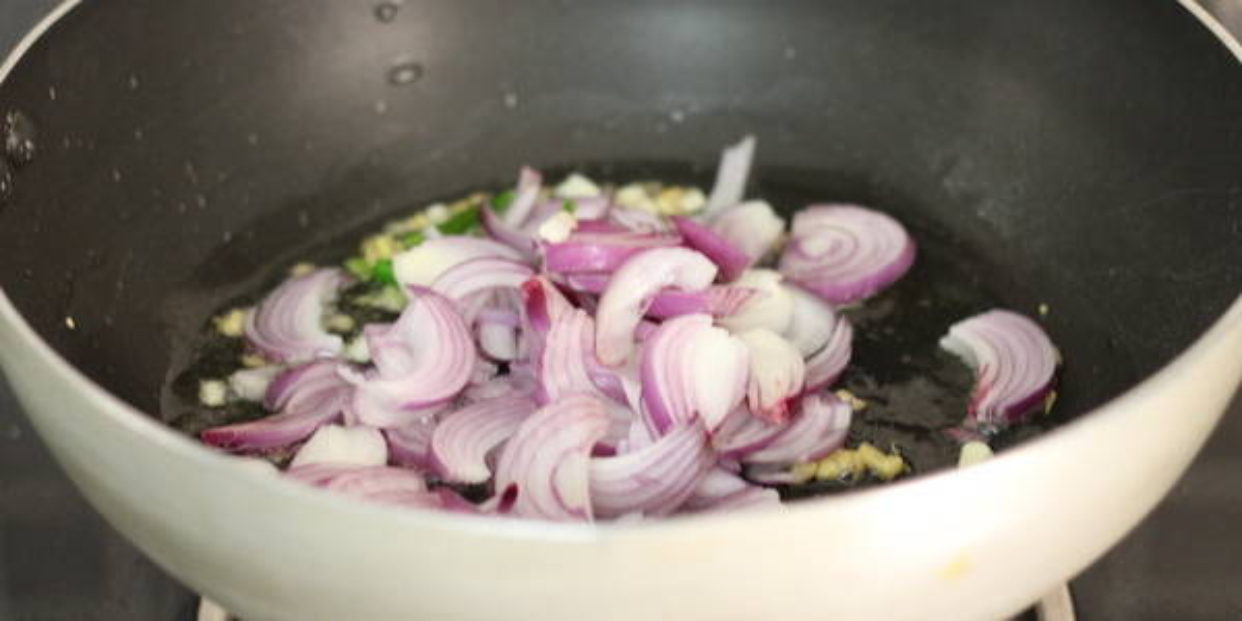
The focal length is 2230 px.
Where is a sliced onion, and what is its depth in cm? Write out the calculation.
Position in the image: (369, 483)
Edges: (286, 470), (439, 495)
Size in pixels = sqrt((439 - 286)^2 + (495 - 470)^2) = 155 px
Physical size ≈ 4.3 cm
Depth = focal length * physical size / size in pixels = 2230 * 4.3 / 155 = 61.9 cm
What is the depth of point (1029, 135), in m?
0.732
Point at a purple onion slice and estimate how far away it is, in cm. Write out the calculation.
Position in the image: (845, 251)
Edges: (783, 253), (913, 251)
Size in pixels = sqrt((913 - 783)^2 + (253 - 251)^2) = 130 px
Physical size ≈ 4.2 cm
Depth = focal length * physical size / size in pixels = 2230 * 4.2 / 130 = 72.0 cm
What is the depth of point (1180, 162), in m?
0.673
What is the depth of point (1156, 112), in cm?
68.4
